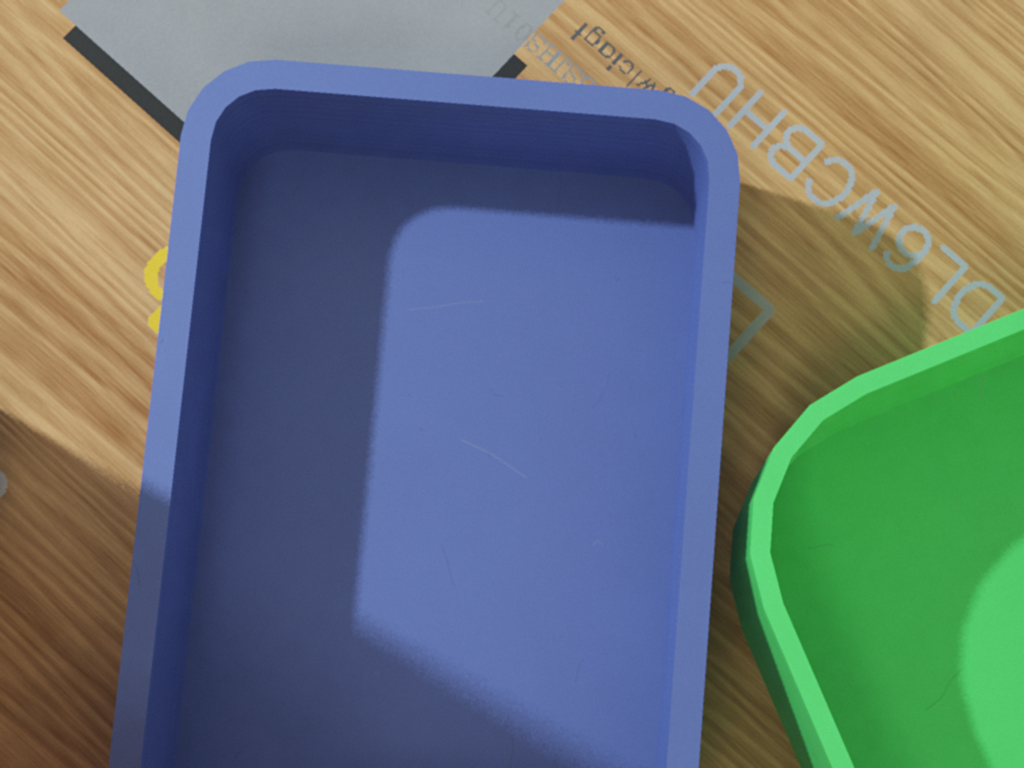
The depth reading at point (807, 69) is 53 cm.
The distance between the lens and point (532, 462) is 51 cm.
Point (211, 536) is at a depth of 51 cm.
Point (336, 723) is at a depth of 50 cm.
